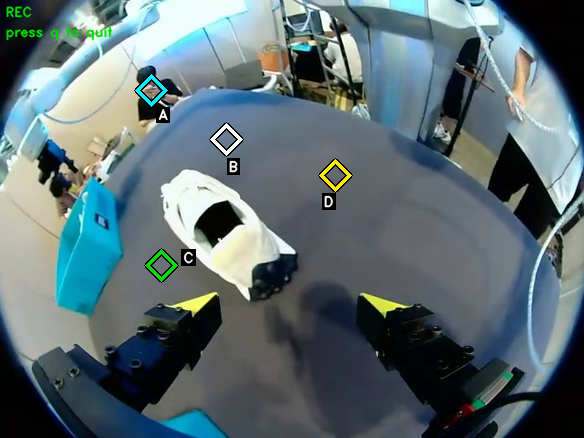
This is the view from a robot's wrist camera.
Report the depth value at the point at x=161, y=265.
Roughly 31.3 cm from the viewpoint.

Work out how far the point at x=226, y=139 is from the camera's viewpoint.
I'd estimate 44.6 cm.

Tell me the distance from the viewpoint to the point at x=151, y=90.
Around 107.4 cm.

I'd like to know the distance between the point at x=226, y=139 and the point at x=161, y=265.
About 34.0 cm apart.

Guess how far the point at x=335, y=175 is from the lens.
I'd estimate 31.8 cm.

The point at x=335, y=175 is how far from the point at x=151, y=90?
That's roughly 187.8 cm.

